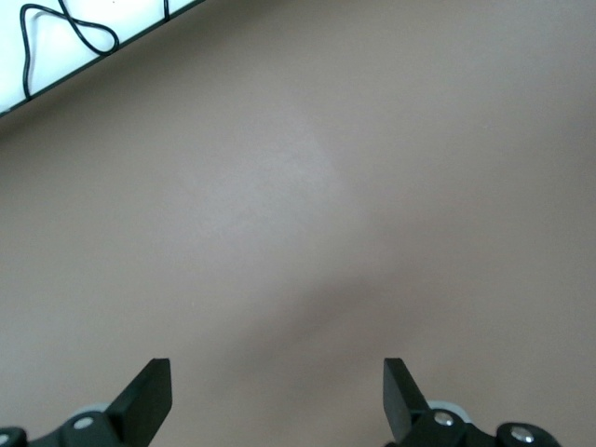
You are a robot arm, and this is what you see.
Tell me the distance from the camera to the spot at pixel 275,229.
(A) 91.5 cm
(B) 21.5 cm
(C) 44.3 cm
C
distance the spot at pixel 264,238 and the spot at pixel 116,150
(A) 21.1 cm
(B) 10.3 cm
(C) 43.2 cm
A
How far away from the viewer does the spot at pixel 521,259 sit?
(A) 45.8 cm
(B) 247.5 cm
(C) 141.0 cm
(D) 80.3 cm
A
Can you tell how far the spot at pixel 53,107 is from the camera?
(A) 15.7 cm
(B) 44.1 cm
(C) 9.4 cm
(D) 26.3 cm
B
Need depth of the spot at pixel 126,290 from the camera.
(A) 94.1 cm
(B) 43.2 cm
B
